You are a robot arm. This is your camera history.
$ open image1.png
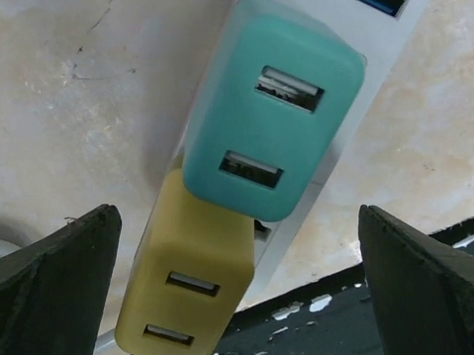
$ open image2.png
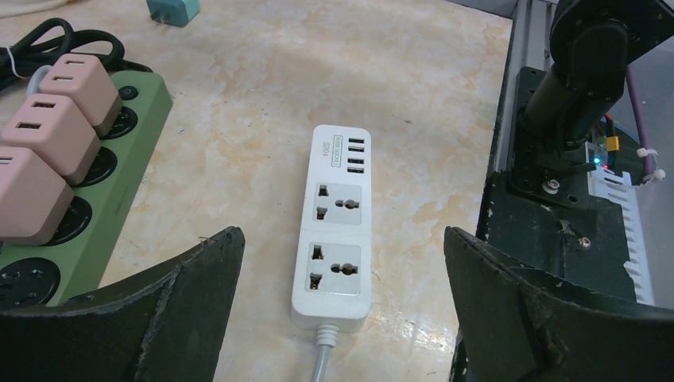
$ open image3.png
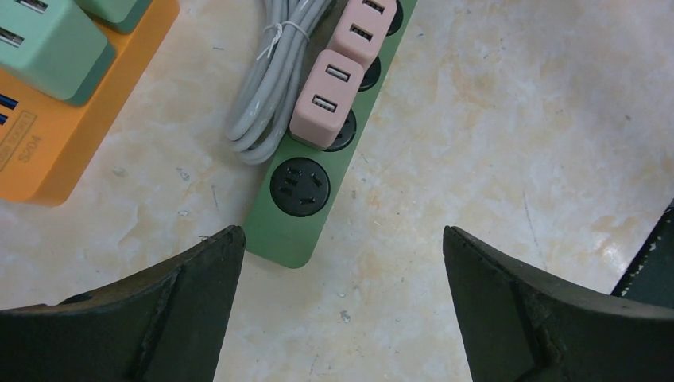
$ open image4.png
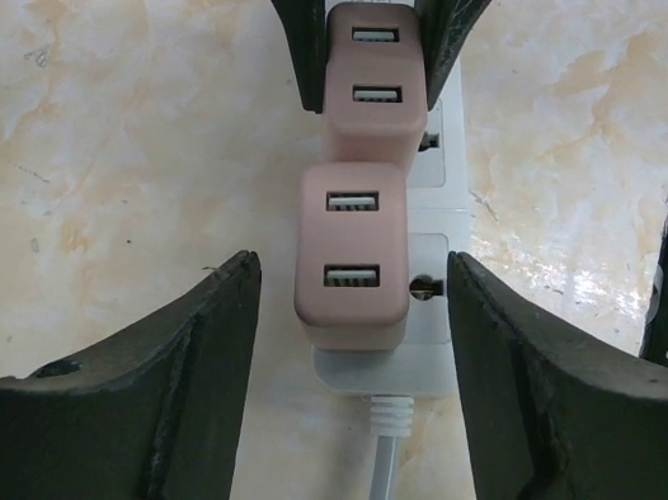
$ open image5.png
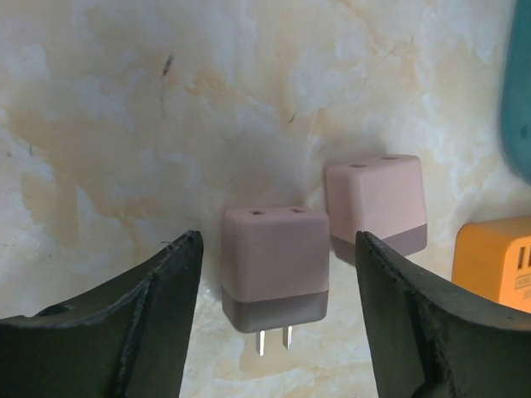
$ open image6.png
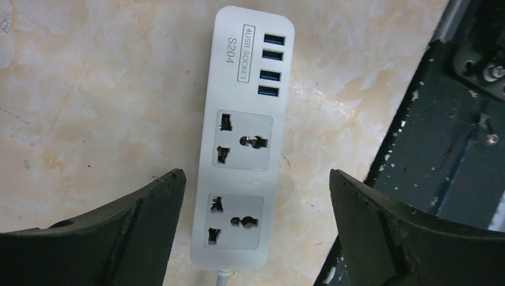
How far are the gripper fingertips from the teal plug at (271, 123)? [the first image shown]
about 2.9 in
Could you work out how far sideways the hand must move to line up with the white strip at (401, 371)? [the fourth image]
right 0.6 in
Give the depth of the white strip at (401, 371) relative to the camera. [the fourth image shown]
about 6.2 in
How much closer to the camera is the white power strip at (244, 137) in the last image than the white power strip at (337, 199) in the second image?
3.7 in
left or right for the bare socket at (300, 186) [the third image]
left
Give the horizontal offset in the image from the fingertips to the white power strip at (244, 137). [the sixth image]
left 0.3 in
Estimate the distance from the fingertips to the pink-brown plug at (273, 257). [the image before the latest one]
about 0.4 in
